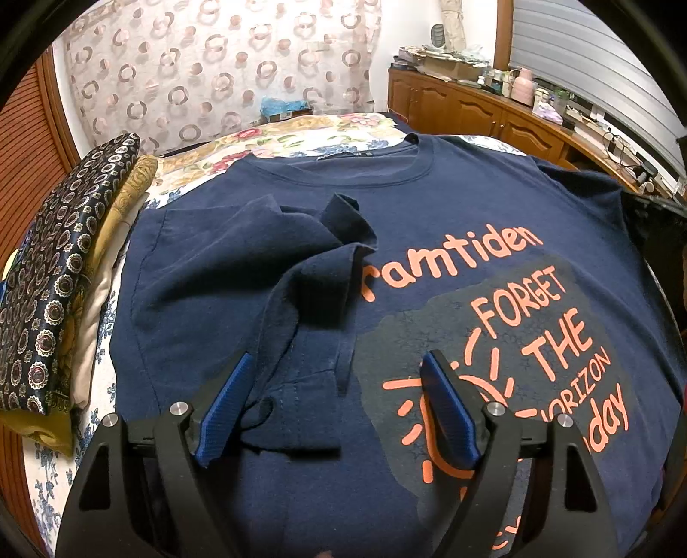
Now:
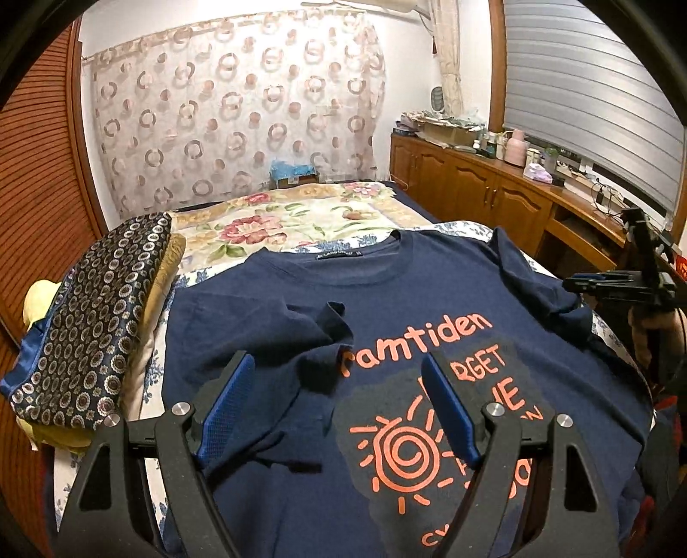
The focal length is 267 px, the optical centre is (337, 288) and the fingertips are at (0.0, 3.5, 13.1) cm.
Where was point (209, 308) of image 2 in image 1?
[178, 228]
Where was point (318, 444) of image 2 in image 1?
[332, 412]
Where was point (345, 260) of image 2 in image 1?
[353, 160]
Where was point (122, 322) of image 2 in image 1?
[63, 257]
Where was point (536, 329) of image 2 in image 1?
[589, 252]
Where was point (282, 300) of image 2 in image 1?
[268, 197]
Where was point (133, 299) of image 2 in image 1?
[79, 227]
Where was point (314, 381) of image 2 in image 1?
[318, 309]
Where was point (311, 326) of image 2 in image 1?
[313, 227]
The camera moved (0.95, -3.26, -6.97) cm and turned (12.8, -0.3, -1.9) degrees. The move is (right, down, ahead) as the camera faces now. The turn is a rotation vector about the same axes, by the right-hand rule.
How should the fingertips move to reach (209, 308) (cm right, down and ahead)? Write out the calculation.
In image 1: (178, 228)
Lens distortion: too large to triangulate
Depth by eye ≈ 25.7 cm
Right of the camera ≈ -13.4 cm
Down from the camera ≈ 2.1 cm
Offset = (right, down, depth) - fingertips = (-13.4, 2.1, 25.7) - (0.0, 3.5, 13.1) = (-13.4, -1.4, 12.6) cm
Would closing now pinch that exact spot? no
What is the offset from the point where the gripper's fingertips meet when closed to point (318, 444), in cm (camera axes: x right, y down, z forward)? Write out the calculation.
In image 1: (332, 412)
Lens distortion: too large to triangulate
Depth by eye ≈ 15.1 cm
Right of the camera ≈ -1.2 cm
Down from the camera ≈ 10.1 cm
Offset = (right, down, depth) - fingertips = (-1.2, 10.1, 15.1) - (0.0, 3.5, 13.1) = (-1.2, 6.6, 2.0) cm
Would closing now pinch that exact spot? no
